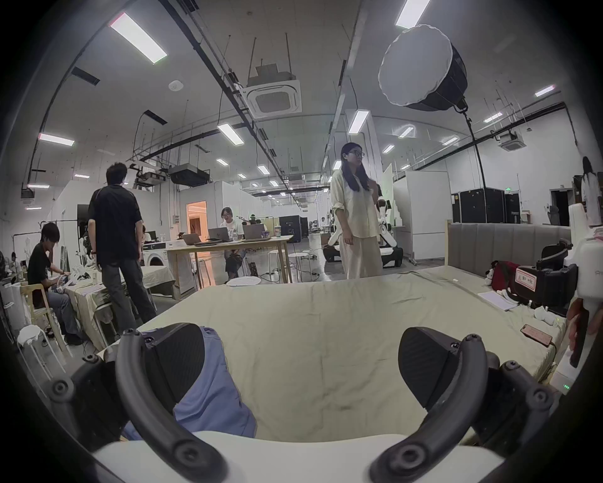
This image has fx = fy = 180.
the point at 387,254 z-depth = 2.88 metres
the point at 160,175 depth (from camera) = 5.39 metres
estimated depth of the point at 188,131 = 4.40 metres
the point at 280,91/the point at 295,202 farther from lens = the point at 295,202
